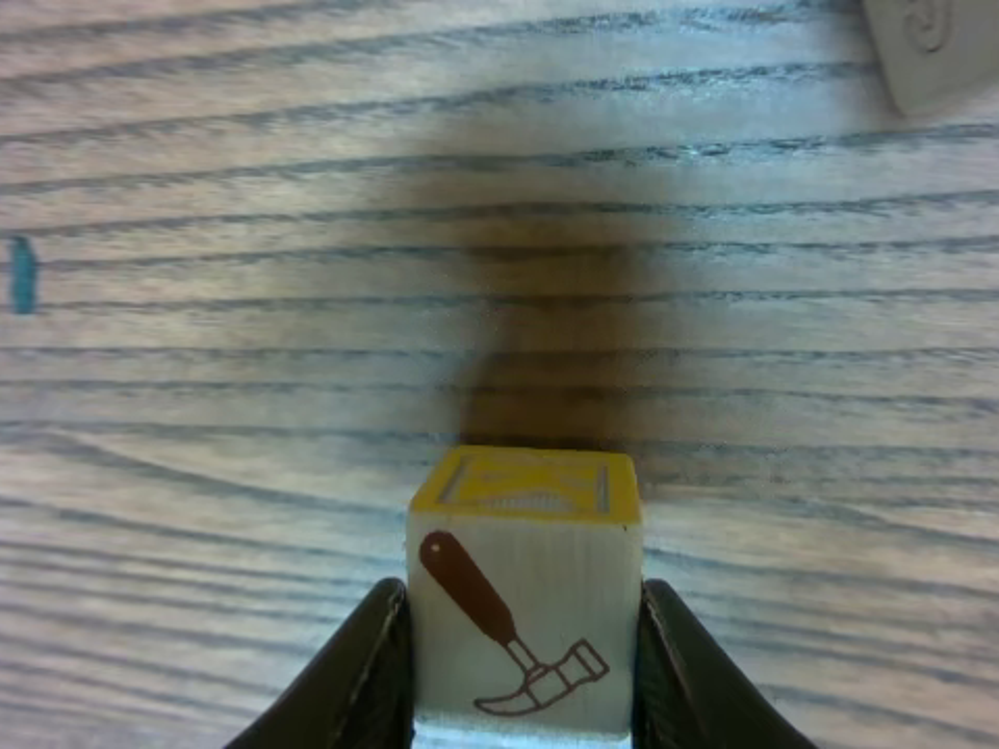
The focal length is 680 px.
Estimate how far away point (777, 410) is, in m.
0.110
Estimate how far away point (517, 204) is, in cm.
10.7
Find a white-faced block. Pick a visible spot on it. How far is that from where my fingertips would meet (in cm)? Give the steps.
Where the fingertips would meet: at (518, 619), depth: about 9.5 cm
White-faced block: at (523, 523), depth: about 8.3 cm
Ahead = object depth - fingertip depth = 8.3 - 9.5 = -1.2 cm
Right of the fingertips: about 0.1 cm
Down from the fingertips: about -1.6 cm
Total distance = sqrt(ahead^2 + right^2 + down^2) = sqrt((-1.2)^2 + 0.1^2 + (-1.6)^2) = 2.0 cm
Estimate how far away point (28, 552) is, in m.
0.128
